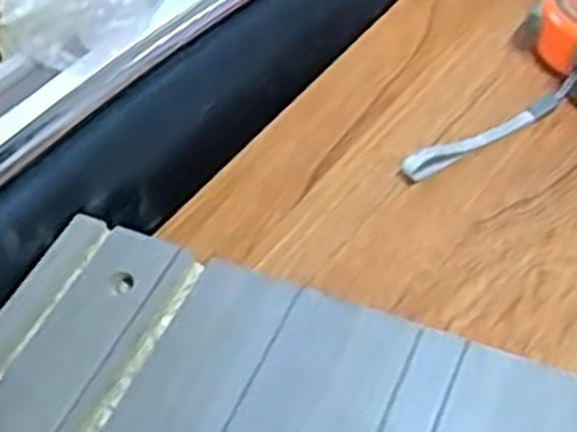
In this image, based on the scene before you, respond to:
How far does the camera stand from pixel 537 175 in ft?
1.753

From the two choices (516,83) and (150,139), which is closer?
(150,139)

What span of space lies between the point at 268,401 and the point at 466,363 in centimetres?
9.3

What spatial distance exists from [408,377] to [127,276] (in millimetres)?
151

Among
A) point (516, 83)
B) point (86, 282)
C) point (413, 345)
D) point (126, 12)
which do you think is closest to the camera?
point (413, 345)

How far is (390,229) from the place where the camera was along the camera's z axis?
51.0 cm

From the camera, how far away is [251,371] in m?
0.431

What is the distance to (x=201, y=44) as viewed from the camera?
561 millimetres

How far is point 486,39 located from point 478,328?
22.9cm

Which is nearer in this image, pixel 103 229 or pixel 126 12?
pixel 103 229

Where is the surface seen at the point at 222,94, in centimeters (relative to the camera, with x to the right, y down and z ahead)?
(-4.0, -7.5, 58.2)

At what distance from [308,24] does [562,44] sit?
0.163 meters

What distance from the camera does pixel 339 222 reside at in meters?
0.513

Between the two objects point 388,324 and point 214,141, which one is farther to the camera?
point 214,141

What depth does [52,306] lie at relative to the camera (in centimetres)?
46.9

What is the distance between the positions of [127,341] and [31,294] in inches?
2.18

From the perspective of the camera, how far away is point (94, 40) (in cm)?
167.6

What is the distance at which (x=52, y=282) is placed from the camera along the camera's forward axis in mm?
477

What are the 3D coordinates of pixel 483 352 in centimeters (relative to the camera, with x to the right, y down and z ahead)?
(9.0, 6.3, 43.7)

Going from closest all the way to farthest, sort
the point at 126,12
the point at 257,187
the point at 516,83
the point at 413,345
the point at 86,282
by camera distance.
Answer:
1. the point at 413,345
2. the point at 86,282
3. the point at 257,187
4. the point at 516,83
5. the point at 126,12

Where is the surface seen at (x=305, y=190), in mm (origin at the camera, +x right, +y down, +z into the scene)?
(10, -14, 530)

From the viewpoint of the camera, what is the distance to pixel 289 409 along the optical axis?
0.414m

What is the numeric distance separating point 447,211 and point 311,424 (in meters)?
0.163
